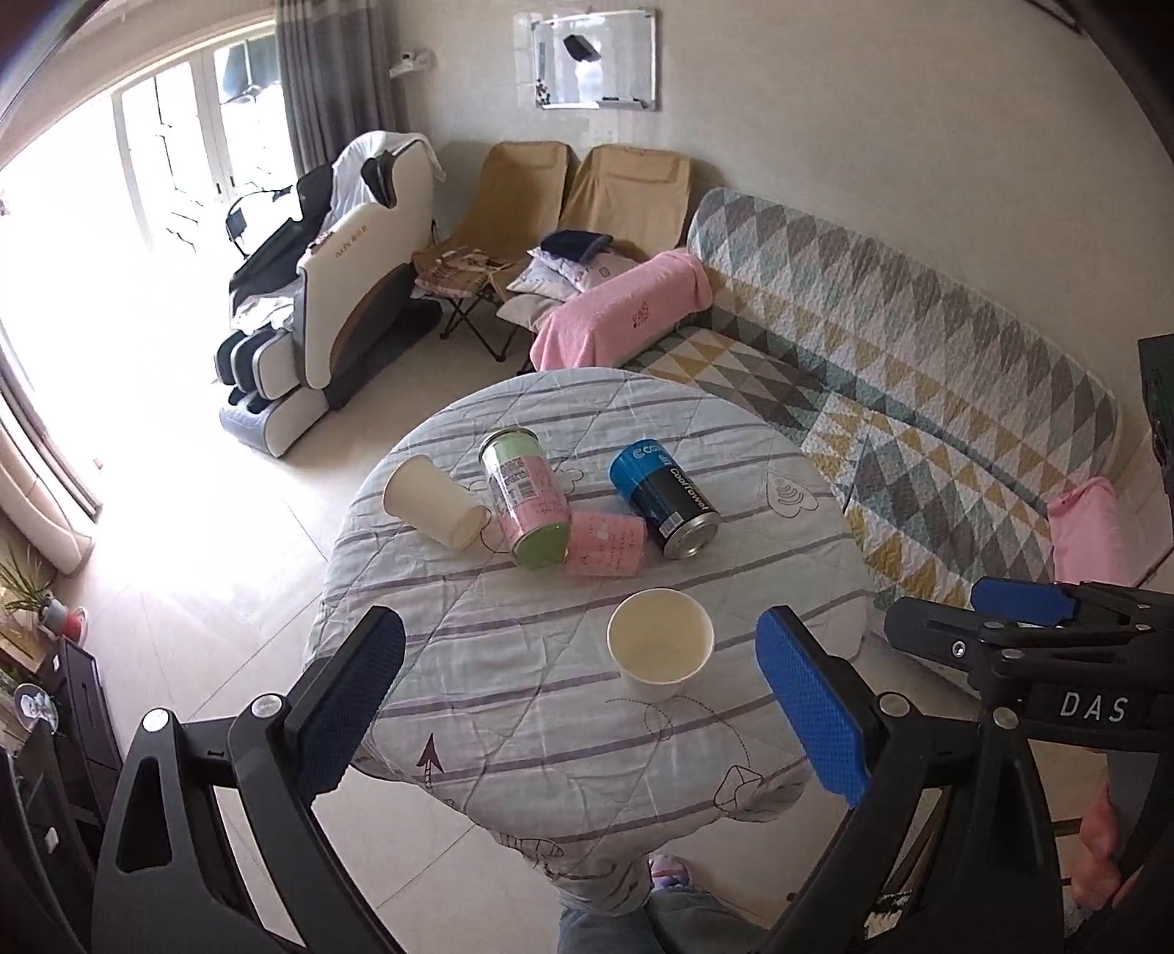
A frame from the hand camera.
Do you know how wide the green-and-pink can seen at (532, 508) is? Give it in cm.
The green-and-pink can seen at (532, 508): about 6.0 centimeters.
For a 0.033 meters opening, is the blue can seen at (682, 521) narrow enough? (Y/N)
N
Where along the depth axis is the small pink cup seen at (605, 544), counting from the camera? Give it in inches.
Estimated at 14.9 inches.
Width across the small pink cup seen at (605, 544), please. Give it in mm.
I'd say 64 millimeters.
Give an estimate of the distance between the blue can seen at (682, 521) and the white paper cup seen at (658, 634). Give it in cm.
Estimated: 11.2 centimeters.
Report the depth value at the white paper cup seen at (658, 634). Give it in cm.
Its depth is about 30.8 centimeters.
